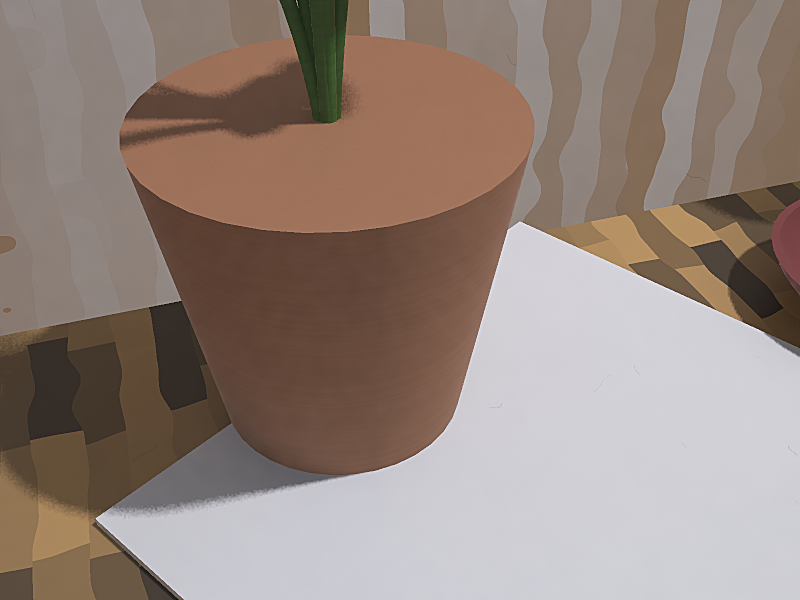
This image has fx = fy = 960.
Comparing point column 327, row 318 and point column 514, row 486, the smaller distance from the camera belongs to point column 327, row 318.
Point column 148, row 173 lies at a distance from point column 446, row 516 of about 12.9 centimetres.
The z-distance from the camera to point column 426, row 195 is 23.3 centimetres.
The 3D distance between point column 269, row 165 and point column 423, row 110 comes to 5.0 centimetres.
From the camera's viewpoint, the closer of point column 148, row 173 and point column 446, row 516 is point column 148, row 173.
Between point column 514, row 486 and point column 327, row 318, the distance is 8.9 centimetres.
